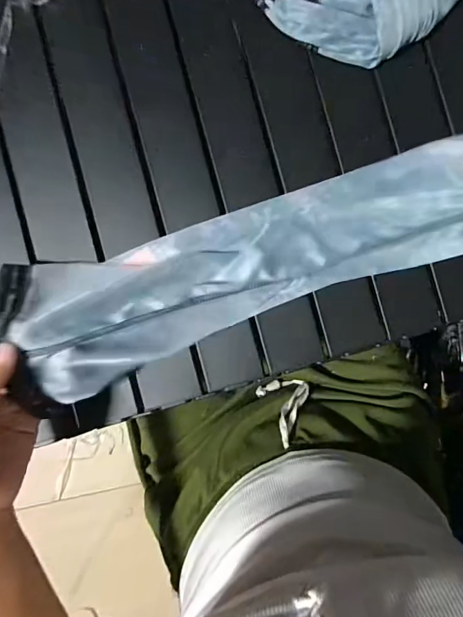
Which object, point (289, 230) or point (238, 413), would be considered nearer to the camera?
point (289, 230)

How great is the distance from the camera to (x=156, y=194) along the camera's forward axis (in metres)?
0.367

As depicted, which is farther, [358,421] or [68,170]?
[358,421]

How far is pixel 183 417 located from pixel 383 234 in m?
0.287

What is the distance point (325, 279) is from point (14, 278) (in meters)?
0.257

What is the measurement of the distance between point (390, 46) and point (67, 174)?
1.046ft

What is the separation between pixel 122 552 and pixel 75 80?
0.875m

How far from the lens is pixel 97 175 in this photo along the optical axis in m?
0.367

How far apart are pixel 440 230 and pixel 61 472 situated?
81.3 centimetres

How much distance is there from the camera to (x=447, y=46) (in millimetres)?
336

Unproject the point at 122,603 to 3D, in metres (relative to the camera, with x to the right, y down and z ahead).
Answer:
(-0.204, 0.570, 0.864)

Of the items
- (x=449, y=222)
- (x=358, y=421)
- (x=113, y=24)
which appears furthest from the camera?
(x=358, y=421)

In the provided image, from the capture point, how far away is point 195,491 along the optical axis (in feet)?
1.395

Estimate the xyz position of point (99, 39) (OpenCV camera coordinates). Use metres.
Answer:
(-0.120, -0.250, 0.358)

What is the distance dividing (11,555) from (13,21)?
0.438 meters

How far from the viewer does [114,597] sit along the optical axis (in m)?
0.862

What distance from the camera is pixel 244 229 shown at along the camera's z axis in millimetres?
346

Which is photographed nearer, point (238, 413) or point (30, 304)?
point (30, 304)

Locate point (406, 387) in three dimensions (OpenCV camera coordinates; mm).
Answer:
(207, 92, 453)

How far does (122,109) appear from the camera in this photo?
0.362 metres

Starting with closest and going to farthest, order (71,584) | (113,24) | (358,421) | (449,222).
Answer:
(449,222), (113,24), (358,421), (71,584)

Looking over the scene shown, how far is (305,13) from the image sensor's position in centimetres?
33.3

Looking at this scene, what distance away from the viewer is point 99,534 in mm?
874
